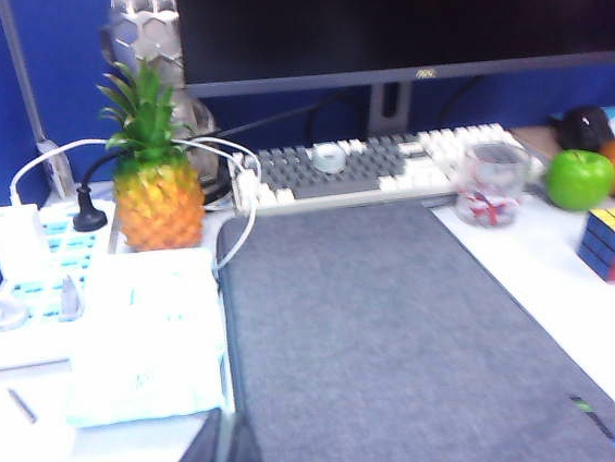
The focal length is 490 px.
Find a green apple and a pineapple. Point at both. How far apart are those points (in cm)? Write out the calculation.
Green apple: pixel (579, 175), depth ≈ 63.8 cm
Pineapple: pixel (159, 195), depth ≈ 53.6 cm
Offset in the image plane ≈ 51.7 cm
Depth offset = 63.8 - 53.6 = 10.2 cm
Straight-line distance = sqrt(offset in the image plane^2 + depth offset^2) = sqrt(51.7^2 + 10.2^2) = 52.7 cm
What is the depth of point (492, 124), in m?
0.841
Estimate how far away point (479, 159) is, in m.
0.619
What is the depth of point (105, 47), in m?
0.630
